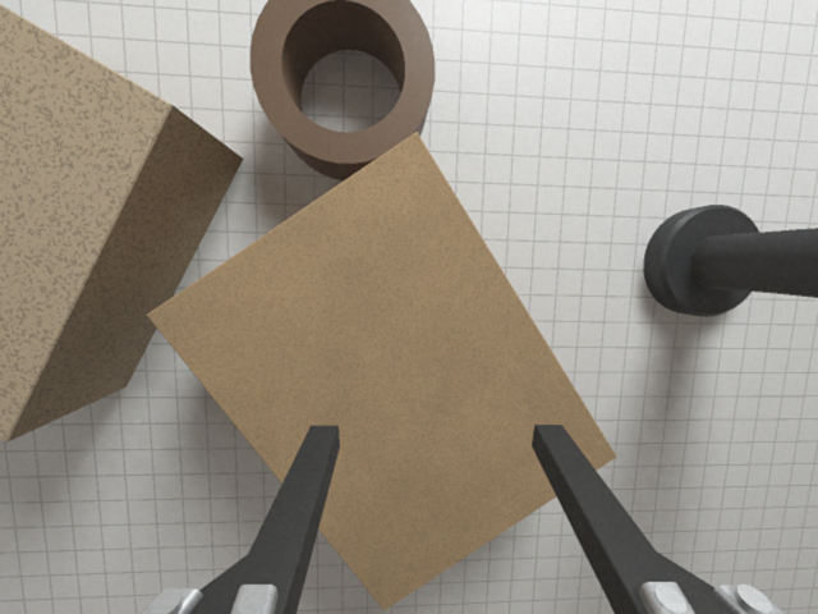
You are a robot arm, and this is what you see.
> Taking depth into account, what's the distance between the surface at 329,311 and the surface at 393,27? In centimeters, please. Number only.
17.9
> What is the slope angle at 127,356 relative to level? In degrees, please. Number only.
90
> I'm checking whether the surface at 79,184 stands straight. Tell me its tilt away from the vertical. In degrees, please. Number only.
90
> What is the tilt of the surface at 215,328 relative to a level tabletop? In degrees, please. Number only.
0
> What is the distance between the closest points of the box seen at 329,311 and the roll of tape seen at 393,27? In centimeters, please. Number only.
1.0
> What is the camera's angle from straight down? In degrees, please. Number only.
8
